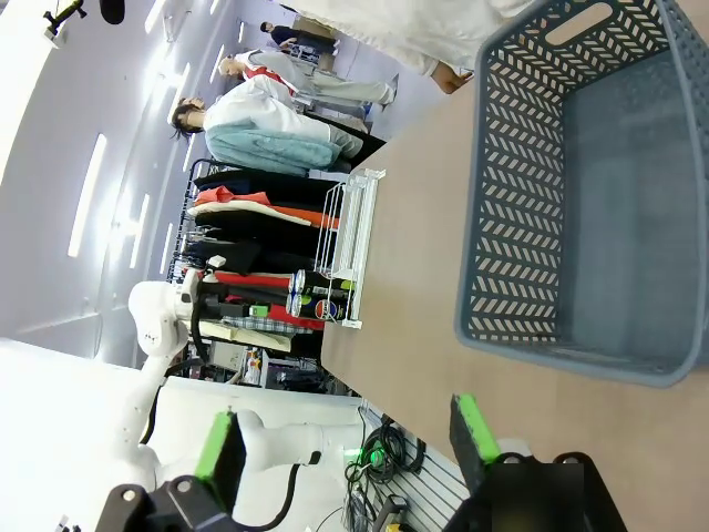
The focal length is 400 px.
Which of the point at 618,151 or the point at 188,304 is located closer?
the point at 618,151

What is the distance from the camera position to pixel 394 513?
68.8cm

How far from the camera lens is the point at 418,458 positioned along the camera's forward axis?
67.6 centimetres

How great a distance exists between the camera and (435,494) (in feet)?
2.003

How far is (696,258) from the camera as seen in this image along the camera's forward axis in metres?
0.224

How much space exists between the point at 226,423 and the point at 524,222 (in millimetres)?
310

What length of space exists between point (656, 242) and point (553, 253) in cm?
10.5

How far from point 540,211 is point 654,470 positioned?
25.2 cm

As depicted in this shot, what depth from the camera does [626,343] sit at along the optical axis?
0.921 feet

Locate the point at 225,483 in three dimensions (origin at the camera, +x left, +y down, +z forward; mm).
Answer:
(37, 61, 106)

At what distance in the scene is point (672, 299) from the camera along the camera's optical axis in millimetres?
241

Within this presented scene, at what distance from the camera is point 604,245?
1.037 ft

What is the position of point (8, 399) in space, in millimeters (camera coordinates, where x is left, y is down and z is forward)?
(1161, 413, 976)

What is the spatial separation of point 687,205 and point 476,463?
0.282m

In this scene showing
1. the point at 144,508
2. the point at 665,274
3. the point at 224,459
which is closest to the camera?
the point at 144,508

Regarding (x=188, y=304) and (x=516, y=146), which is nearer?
(x=516, y=146)

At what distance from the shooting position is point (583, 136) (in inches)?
13.69
